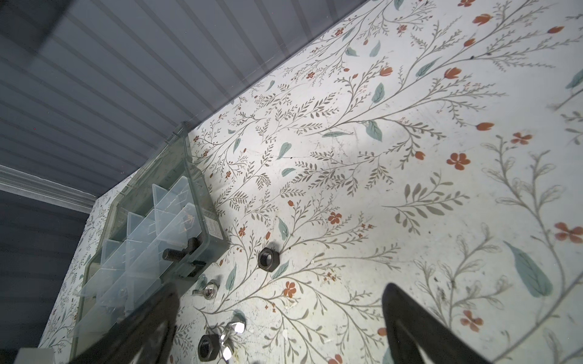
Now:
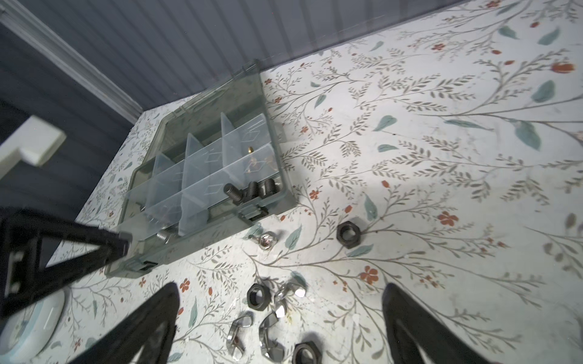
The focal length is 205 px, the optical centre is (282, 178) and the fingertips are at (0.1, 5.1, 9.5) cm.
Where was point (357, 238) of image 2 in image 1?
[275, 260]
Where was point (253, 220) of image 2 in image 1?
[194, 275]
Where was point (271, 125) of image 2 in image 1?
[194, 183]
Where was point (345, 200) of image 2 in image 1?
[265, 228]
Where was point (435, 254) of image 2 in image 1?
[330, 251]
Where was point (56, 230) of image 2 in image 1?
out of view
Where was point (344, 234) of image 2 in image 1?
[267, 260]
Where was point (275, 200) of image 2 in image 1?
[202, 251]
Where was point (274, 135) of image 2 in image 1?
[201, 189]
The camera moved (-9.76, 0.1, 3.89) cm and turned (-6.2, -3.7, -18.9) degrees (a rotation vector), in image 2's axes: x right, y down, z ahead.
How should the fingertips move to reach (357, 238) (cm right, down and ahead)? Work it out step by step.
Same point in image 1: (275, 260)
Lens distortion: small
Corrected for the turn = (275, 260) rotated by (6.2, 3.7, 18.9) degrees = (266, 231)
Parallax in x = 266 - 357 = -91 px
Pixels from centre = 266 - 282 = -16 px
Depth = (focal length × move right - pixels from centre × move ahead) / parallax = (205 × (-9.76) - (-16) × 3.89) / (-91) = (-2000.8 - (-62.24)) / (-91) = -1938.56 / (-91) = 21.3 cm
Right of the camera ≈ 7.8 cm
Down from the camera ≈ 5.8 cm
Offset = (right, down, depth) - fingertips = (7.8, 5.8, 21.3) - (0.1, 5.1, 9.5) = (7.7, 0.7, 11.8) cm
Is that point where the fingertips would close? no
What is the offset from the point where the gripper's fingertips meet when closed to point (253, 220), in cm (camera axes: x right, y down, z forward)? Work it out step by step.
Same point in image 1: (194, 275)
Lens distortion: small
Corrected for the turn = (194, 275) rotated by (6.2, 3.7, 18.9) degrees = (191, 218)
Parallax in x = 191 - 253 = -62 px
Pixels from centre = 191 - 282 = -91 px
Depth = (focal length × move right - pixels from centre × move ahead) / parallax = (205 × (-9.76) - (-91) × 3.89) / (-62) = (-2000.8 - (-353.99)) / (-62) = -1646.81 / (-62) = 26.6 cm
Right of the camera ≈ -3.7 cm
Down from the camera ≈ 5.1 cm
Offset = (right, down, depth) - fingertips = (-3.7, 5.1, 26.6) - (0.1, 5.1, 9.5) = (-3.8, 0.0, 17.1) cm
Is that point where the fingertips would close? no
